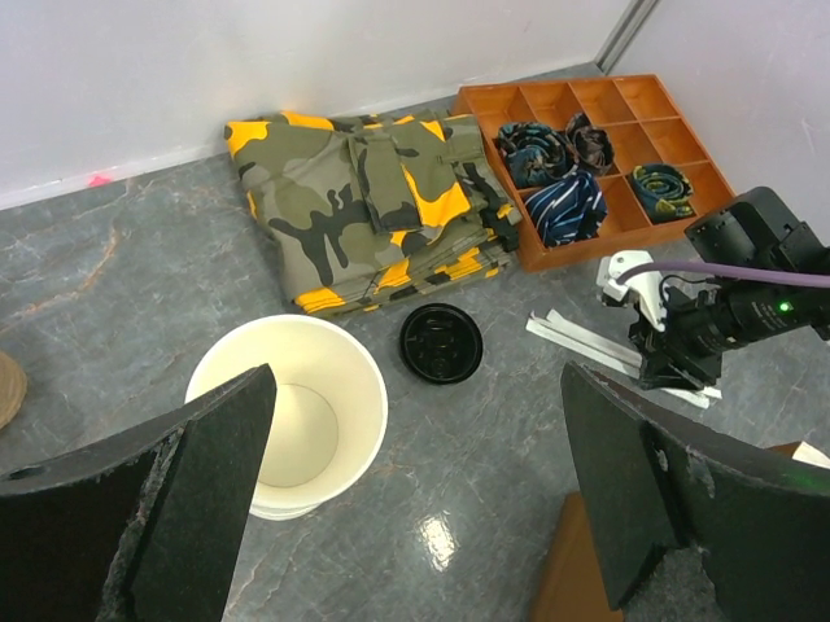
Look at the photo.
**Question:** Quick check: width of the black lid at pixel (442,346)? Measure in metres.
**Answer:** Close to 0.088 m.

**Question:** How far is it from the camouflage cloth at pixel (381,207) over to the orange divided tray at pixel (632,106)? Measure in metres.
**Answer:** Approximately 0.469 m.

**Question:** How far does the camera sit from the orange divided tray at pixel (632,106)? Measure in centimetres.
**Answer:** Roughly 77.3 cm.

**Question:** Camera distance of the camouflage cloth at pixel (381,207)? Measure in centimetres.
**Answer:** I'd say 55.8 cm.

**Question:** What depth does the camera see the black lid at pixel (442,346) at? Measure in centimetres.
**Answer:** Roughly 54.4 cm from the viewpoint.

